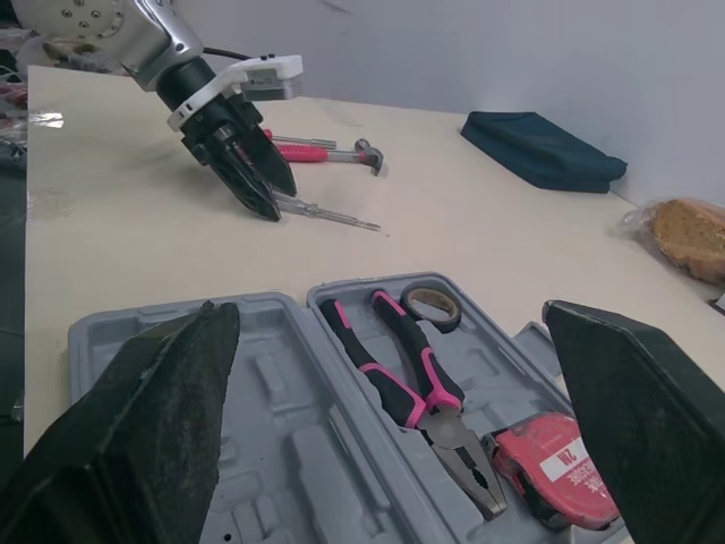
Input: Not the pixel distance, the real one: how far is the spot at pixel (x=372, y=458) from the spot at pixel (x=515, y=110)?
A) 83.3cm
B) 14.2cm
C) 46.2cm
D) 25.6cm
Output: A) 83.3cm
Input: The spot at pixel (x=372, y=458) is how far from the camera?
A) 38.5cm
B) 5.8cm
C) 20.5cm
D) 10.9cm
Output: C) 20.5cm
Input: Using depth, how far is the spot at pixel (x=523, y=476) from the spot at pixel (x=151, y=206)?
A) 55.9cm
B) 19.0cm
C) 32.5cm
D) 95.9cm
Output: C) 32.5cm
Input: How far does the camera sit from the spot at pixel (x=253, y=132)?
A) 23.3cm
B) 38.7cm
C) 64.4cm
Output: B) 38.7cm
Input: Tell me how much more distant the spot at pixel (x=515, y=110) is than the spot at pixel (x=523, y=476).
A) 65.3cm
B) 203.8cm
C) 95.4cm
D) 139.5cm
Output: A) 65.3cm
Input: Depth check: which is nearer the camera, the spot at pixel (x=493, y=492) or the spot at pixel (x=151, y=206)?
A) the spot at pixel (x=151, y=206)
B) the spot at pixel (x=493, y=492)
Output: B) the spot at pixel (x=493, y=492)
Input: What depth would a depth sensor at the camera report for the spot at pixel (x=117, y=332)?
A) 23.3cm
B) 33.7cm
Output: A) 23.3cm
Input: what's the real distance the spot at pixel (x=493, y=492) to the spot at pixel (x=117, y=332)
A) 20.4cm
B) 7.8cm
C) 12.6cm
Output: A) 20.4cm
